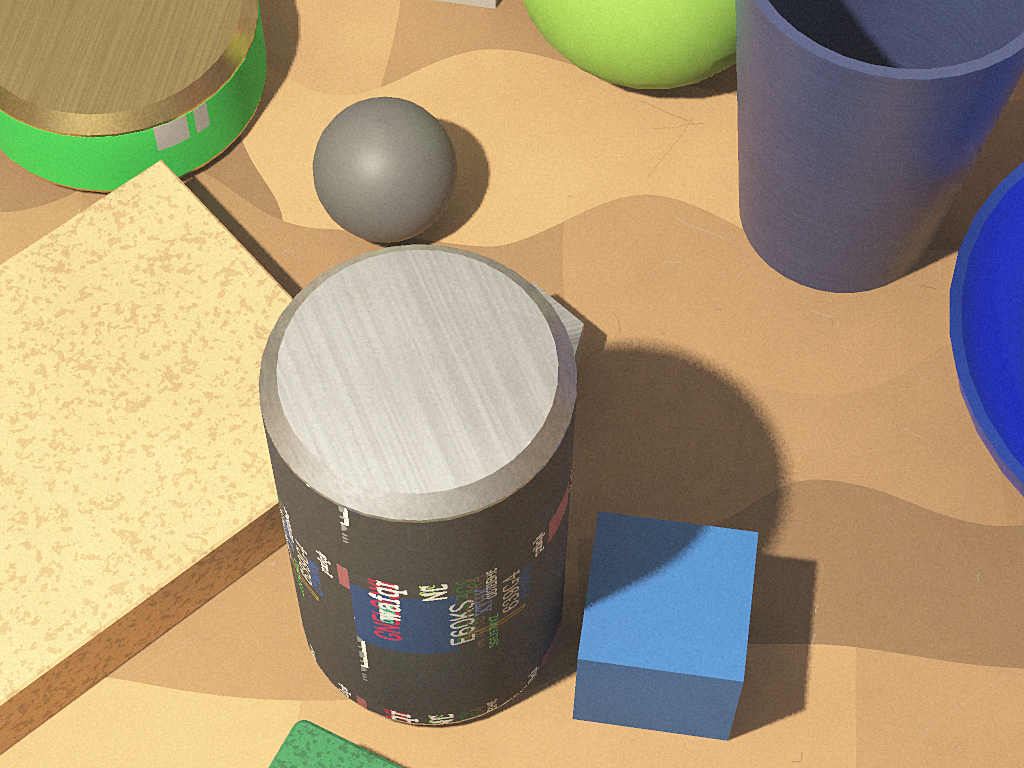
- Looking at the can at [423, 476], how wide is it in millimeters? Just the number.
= 63
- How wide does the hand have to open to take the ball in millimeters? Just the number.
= 39
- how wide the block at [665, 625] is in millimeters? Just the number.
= 38
